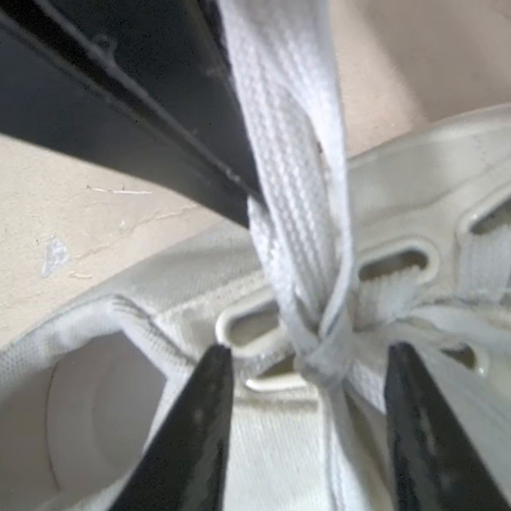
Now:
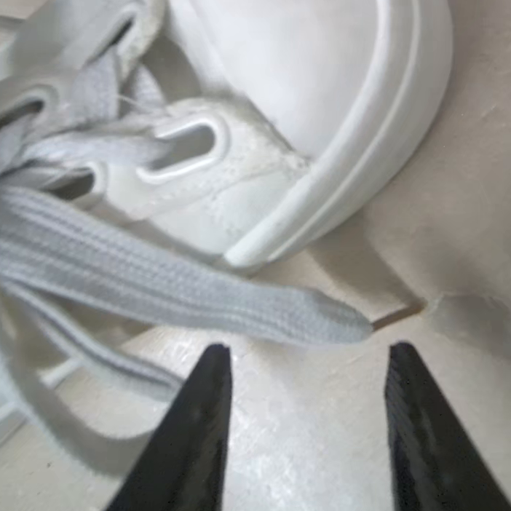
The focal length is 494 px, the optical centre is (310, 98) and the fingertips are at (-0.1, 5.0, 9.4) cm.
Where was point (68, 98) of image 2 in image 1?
[452, 262]
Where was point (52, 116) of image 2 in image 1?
[438, 278]
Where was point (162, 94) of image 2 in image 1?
out of view
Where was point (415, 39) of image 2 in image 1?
out of view
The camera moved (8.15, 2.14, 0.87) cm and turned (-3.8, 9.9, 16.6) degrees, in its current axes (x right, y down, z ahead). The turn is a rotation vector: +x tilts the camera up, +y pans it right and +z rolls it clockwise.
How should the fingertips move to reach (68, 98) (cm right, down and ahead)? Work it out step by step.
In image 1: (452, 262)
Lens distortion: small
With the camera's turn undone = (452, 262) rotated by (3.8, -9.9, -16.6) degrees = (396, 188)
Disparity in x = 396 - 68 = 328 px
Pixels from centre = 396 - 310 = 86 px
Depth = (focal length · move right - pixels from centre · move ahead) / disparity = (494 · 8.15 - 86 · 0.87) / 328 = (4026.1 - 74.82) / 328 = 3951.28 / 328 = 12.0 cm
Right of the camera = (x - centre x) · depth / focal length = (68 - 310) · 12.0 / 494 = -5.9 cm
Down from the camera = (y - centre y) · depth / focal length = (98 - 98) · 12.0 / 494 = 0.0 cm
Offset = (right, down, depth) - fingertips = (-5.9, 0.0, 12.0) - (-0.1, 5.0, 9.4) = (-5.8, -5.0, 2.6) cm
Is that point where the fingertips would close? no
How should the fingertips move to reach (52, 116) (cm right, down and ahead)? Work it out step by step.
In image 1: (438, 278)
Lens distortion: small
With the camera's turn undone = (438, 278) rotated by (3.8, -9.9, -16.6) degrees = (388, 207)
Disparity in x = 388 - 52 = 336 px
Pixels from centre = 388 - 310 = 78 px
Depth = (focal length · move right - pixels from centre · move ahead) / disparity = (494 · 8.15 - 78 · 0.87) / 336 = (4026.1 - 67.86) / 336 = 3958.24 / 336 = 11.8 cm
Right of the camera = (x - centre x) · depth / focal length = (52 - 310) · 11.8 / 494 = -6.2 cm
Down from the camera = (y - centre y) · depth / focal length = (116 - 98) · 11.8 / 494 = 0.4 cm
Offset = (right, down, depth) - fingertips = (-6.2, 0.4, 11.8) - (-0.1, 5.0, 9.4) = (-6.1, -4.6, 2.4) cm
Is that point where the fingertips would close? no
